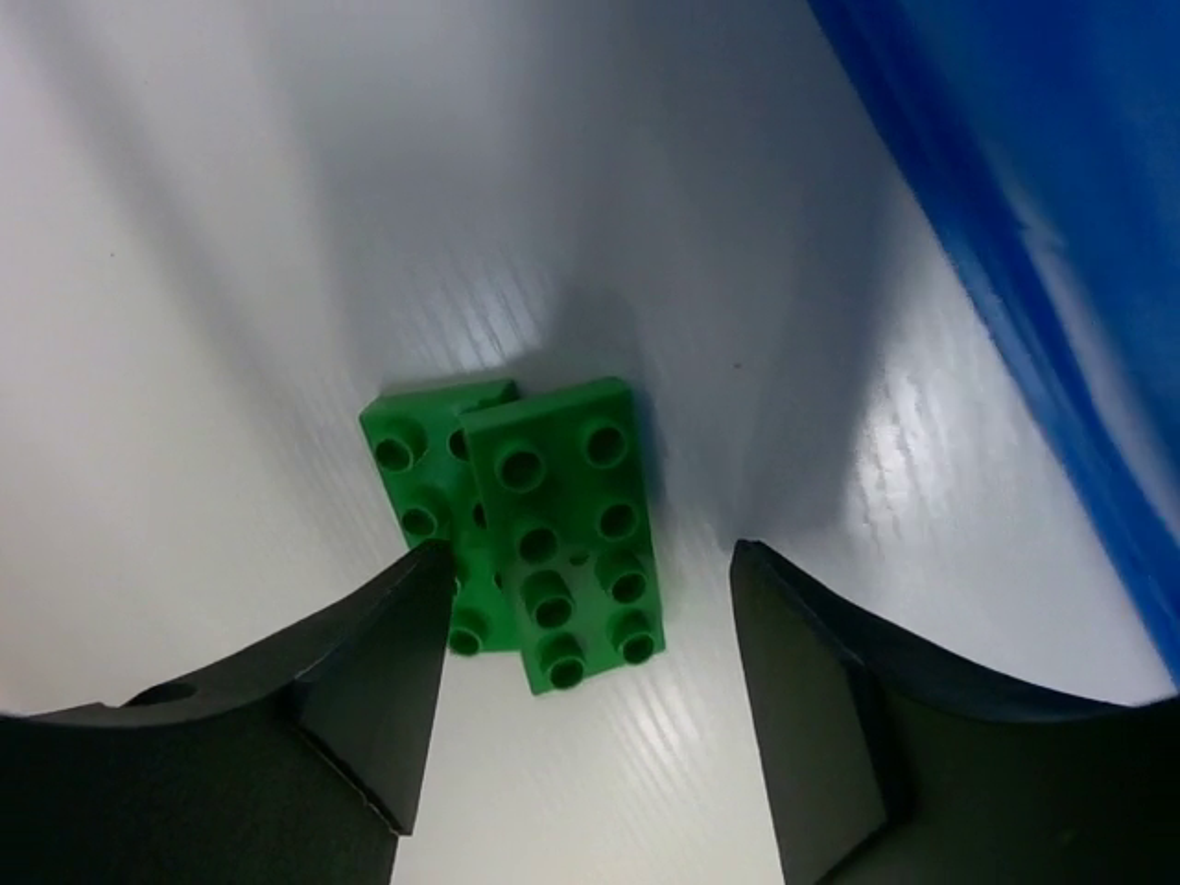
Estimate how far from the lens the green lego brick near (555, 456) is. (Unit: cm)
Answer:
Roughly 13.4 centimeters.
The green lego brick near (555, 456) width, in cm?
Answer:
It measures about 3.1 centimeters.
